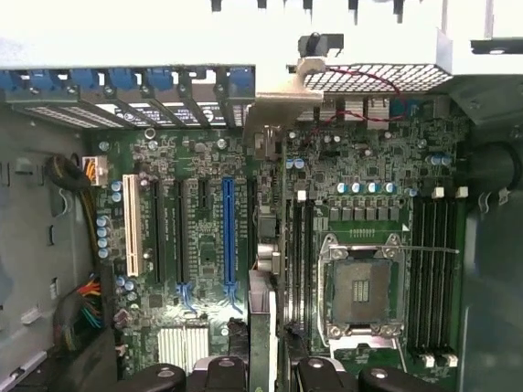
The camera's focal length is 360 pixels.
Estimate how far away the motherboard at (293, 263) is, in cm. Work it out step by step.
True size ~ 30.5 cm
Edge pixels: (115, 282), (461, 246)
Size in the image = sqrt((461 - 115)**2 + (282 - 246)**2) = 348 px
Distance = focal length * true size / size in the image = 360 * 30.5 / 348 = 31.6 cm
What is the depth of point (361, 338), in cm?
31.6
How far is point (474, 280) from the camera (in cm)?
30.5
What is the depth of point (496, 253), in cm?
27.5
